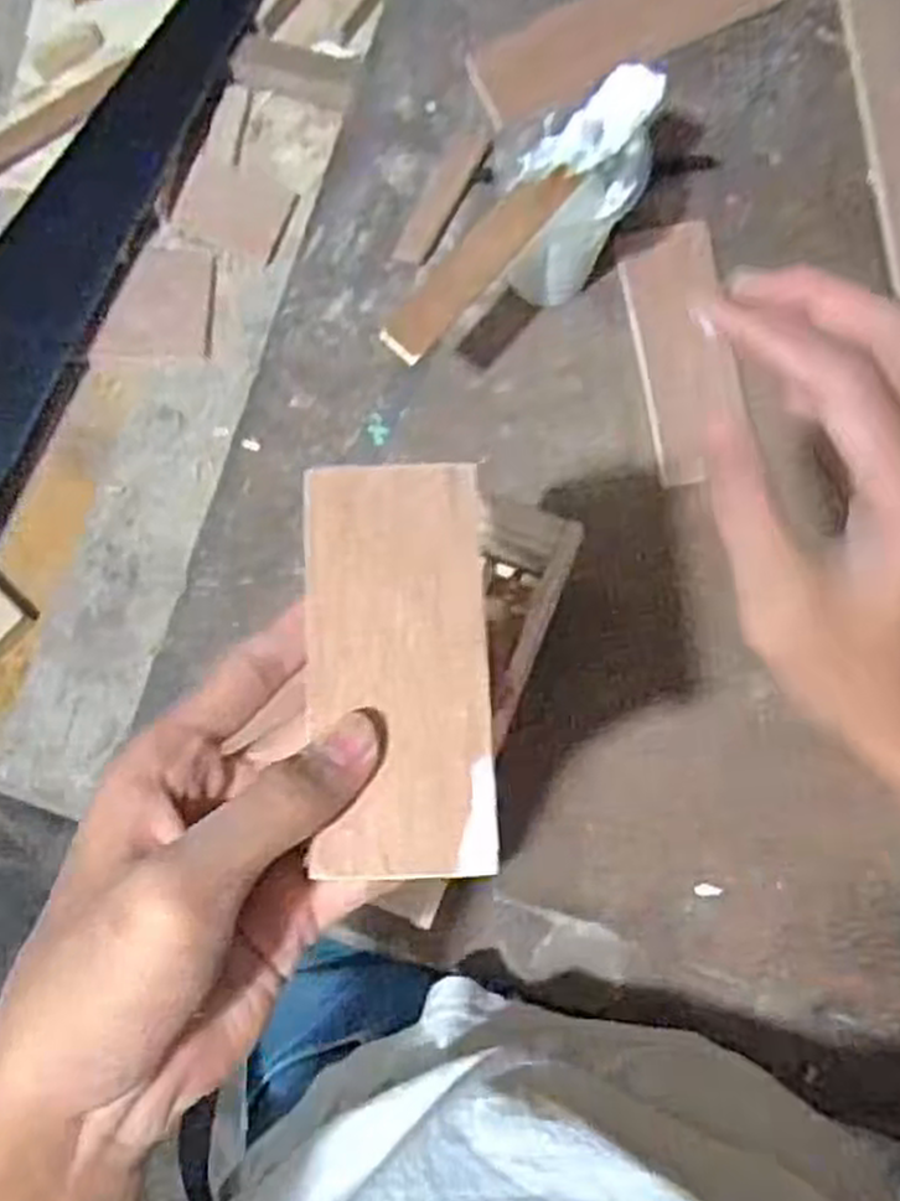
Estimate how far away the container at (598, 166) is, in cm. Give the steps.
Edge pixels: (645, 64), (506, 287)
Physical size ≈ 13.6 cm
Size in the image = √((645 - 506)² + (287 - 64)²) = 263 px
Focal length ≈ 960 px
Depth = focal length × physical size / size in the image = 960 × 13.6 / 263 = 49.6 cm
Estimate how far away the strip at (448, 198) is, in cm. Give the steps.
Edge pixels: (482, 129), (402, 264)
Physical size ≈ 9.1 cm
Size in the image = √((482 - 402)² + (264 - 129)²) = 157 px
Depth = focal length × physical size / size in the image = 960 × 9.1 / 157 = 55.6 cm
